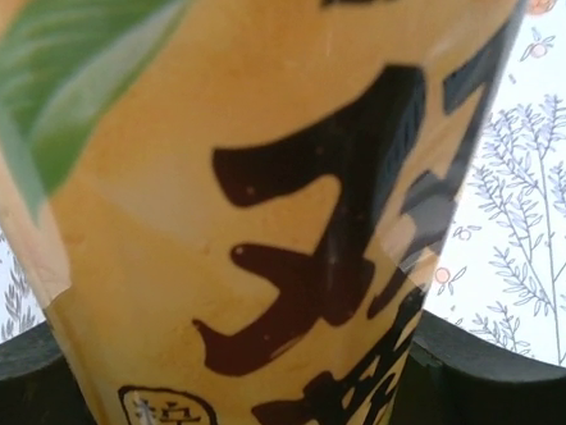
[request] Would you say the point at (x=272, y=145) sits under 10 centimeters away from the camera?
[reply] Yes.
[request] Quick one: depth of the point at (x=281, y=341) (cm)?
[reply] 6 centimeters.
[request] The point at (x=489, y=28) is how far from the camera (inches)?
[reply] 2 inches.
